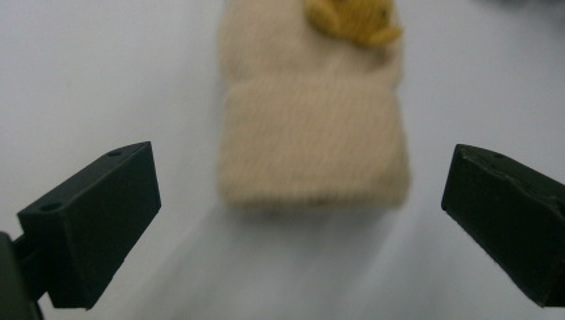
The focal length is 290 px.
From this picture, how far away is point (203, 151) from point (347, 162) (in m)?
0.077

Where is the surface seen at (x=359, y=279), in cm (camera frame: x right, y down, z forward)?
(3.4, 5.4, 13.0)

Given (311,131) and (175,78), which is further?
(175,78)

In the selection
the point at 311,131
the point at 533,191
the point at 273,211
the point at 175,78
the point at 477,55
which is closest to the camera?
the point at 533,191

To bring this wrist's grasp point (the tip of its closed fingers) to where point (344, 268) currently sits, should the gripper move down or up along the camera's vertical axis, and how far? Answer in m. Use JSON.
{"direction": "down", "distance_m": 0.047}

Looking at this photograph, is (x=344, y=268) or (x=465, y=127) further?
(x=465, y=127)

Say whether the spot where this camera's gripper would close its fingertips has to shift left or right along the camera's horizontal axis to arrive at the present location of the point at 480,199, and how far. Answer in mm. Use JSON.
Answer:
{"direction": "right", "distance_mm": 37}

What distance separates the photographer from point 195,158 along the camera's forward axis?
14.7 centimetres

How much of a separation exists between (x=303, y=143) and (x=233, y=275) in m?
0.066

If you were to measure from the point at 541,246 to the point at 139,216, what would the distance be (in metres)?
0.089

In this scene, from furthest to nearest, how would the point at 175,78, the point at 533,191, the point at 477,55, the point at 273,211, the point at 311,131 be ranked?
the point at 477,55 > the point at 175,78 > the point at 273,211 > the point at 311,131 > the point at 533,191

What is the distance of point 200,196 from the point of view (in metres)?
0.140

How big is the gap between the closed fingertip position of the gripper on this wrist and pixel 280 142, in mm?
14

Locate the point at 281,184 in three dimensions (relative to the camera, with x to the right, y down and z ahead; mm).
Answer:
(0, 9, 107)

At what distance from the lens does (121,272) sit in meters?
0.124

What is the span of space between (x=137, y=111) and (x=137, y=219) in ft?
0.323

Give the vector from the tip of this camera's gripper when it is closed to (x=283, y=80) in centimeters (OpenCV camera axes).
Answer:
(-1.0, -3.5, 1.0)

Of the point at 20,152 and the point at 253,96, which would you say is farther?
the point at 20,152

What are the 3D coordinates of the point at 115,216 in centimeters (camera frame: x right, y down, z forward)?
(-3.9, 1.3, 6.7)

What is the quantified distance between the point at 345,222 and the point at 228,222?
5.6cm

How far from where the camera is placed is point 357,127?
113 mm

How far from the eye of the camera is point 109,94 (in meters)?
0.158

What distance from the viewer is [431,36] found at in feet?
0.635

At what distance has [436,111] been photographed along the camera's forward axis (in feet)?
0.558

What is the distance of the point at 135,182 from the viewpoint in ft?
0.244

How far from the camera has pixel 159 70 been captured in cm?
16.6

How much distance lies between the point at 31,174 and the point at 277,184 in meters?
0.123
